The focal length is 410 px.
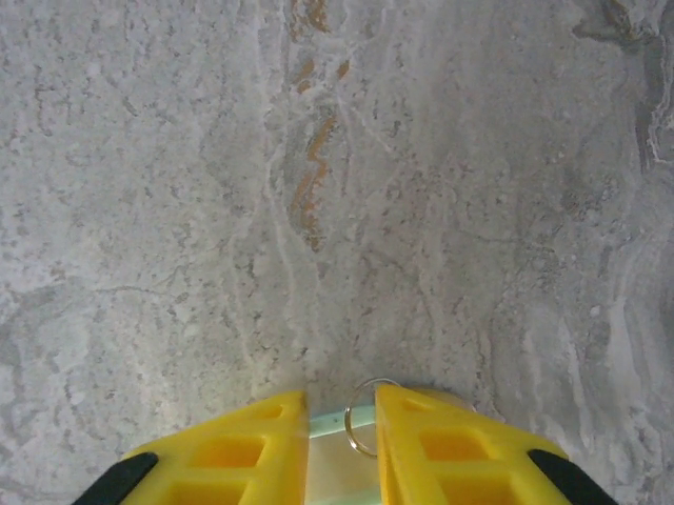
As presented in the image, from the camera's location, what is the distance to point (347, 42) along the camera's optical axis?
10.2cm

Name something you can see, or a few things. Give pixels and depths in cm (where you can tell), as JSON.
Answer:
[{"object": "small wire ring", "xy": [361, 419]}, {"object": "key", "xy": [339, 452], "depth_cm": 9.9}]

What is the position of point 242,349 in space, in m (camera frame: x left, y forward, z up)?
(0.023, 0.098, -0.023)

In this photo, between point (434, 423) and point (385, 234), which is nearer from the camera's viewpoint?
point (434, 423)

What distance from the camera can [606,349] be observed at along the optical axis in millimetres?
105

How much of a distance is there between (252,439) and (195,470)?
0.042ft

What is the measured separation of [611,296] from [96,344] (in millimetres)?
128

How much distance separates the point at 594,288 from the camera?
105mm

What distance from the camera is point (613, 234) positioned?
4.16 inches

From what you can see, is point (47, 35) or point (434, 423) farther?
point (47, 35)

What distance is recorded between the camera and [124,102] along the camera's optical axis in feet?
0.319

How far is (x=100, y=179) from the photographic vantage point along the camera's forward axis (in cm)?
9.6

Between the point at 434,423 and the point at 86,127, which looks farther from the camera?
the point at 86,127

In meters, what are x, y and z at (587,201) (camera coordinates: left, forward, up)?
(-0.064, 0.105, 0.013)

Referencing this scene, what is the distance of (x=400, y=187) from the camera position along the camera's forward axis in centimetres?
10.2

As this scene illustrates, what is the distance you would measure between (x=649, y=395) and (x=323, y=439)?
84 mm

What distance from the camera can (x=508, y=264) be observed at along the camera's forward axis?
103 mm

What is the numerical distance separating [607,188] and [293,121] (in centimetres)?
8.3
